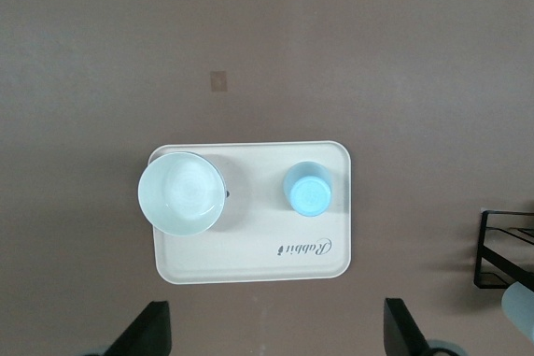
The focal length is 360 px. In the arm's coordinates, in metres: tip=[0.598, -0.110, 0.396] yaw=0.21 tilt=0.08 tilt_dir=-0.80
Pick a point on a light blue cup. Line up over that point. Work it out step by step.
Light blue cup: pixel (308, 179)
Going straight down, the gripper lands at: (284, 169)
Error right in the image ≈ 0.033 m
Error up in the image ≈ -0.001 m
Image right, in the arm's axes = (cos(yaw), sin(yaw)) = (cos(0.21), sin(0.21)) = (0.978, 0.208)
Image up, in the arm's axes = (-sin(yaw), cos(yaw)) = (-0.208, 0.978)
Move = error right × image right + error up × image up = 0.033 × (0.978, 0.208) + (-0.001) × (-0.208, 0.978) = (0.032, 0.006) m
Target = tip + move = (0.598, -0.110) + (0.032, 0.006) = (0.630, -0.104) m
Length of the move = √(0.032² + 0.006²) = 0.033 m
Lined up before moving (within 0.02 m)? 0.033 ≥ 0.02, so no
